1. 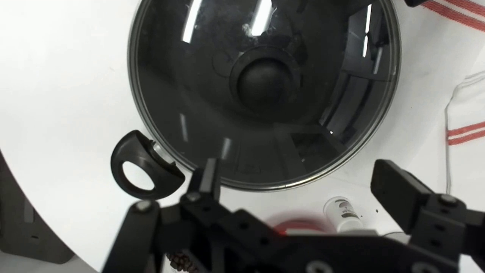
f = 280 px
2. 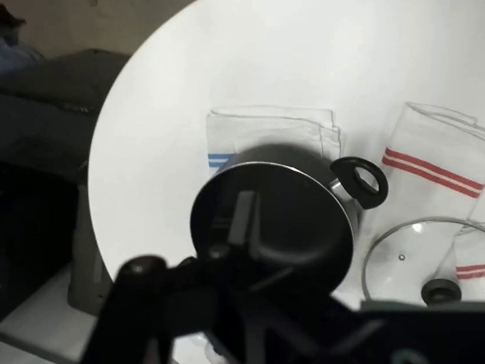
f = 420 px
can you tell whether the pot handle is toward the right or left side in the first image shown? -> Left.
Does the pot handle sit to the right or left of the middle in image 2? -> Right.
